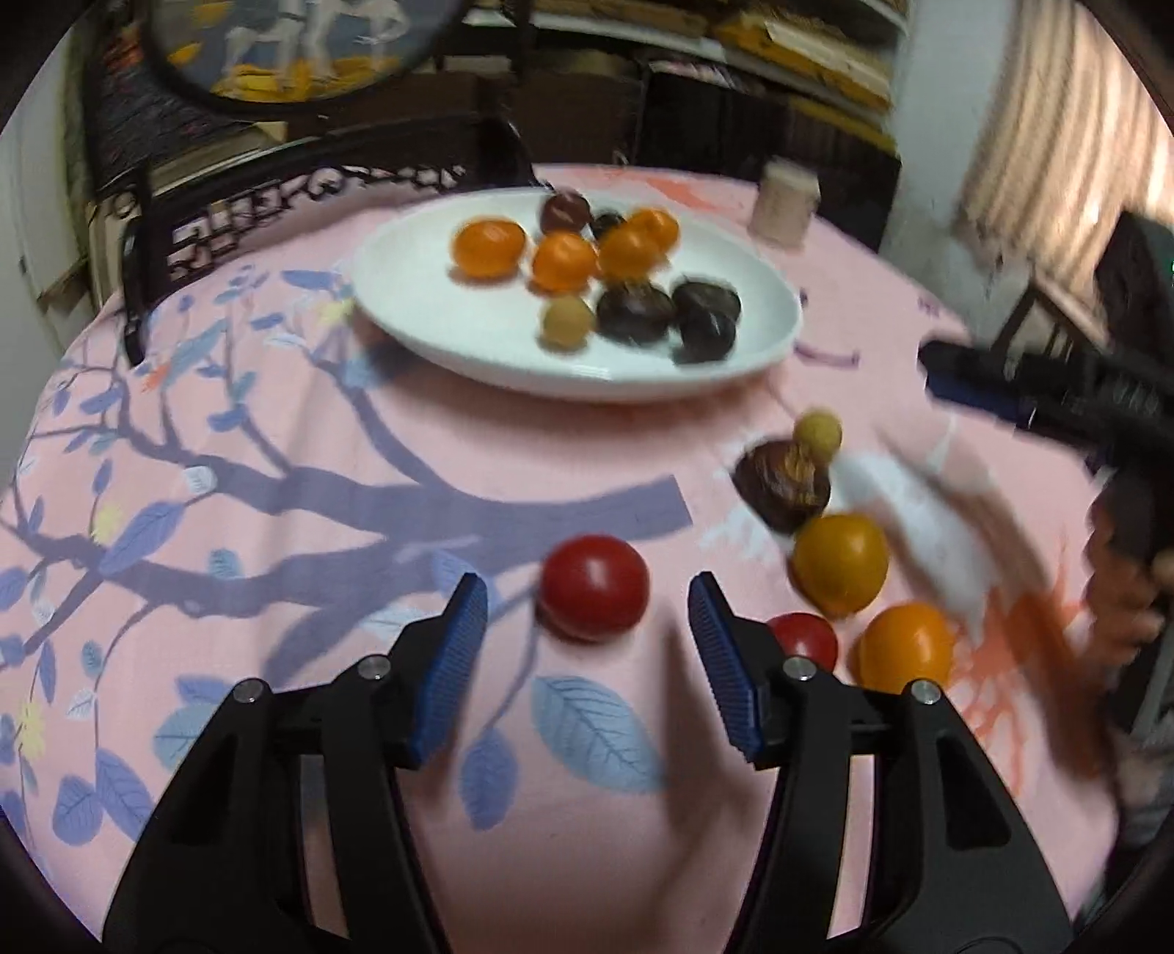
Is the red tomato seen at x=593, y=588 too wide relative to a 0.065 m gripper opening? No
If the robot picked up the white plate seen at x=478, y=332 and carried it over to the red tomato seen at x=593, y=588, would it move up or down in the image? Down
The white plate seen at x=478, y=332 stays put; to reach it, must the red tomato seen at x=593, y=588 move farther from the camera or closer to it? Farther
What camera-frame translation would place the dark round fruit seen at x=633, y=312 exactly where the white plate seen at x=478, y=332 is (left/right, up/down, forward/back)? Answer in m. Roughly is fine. Left 0.08 m / down 0.01 m / forward 0.01 m
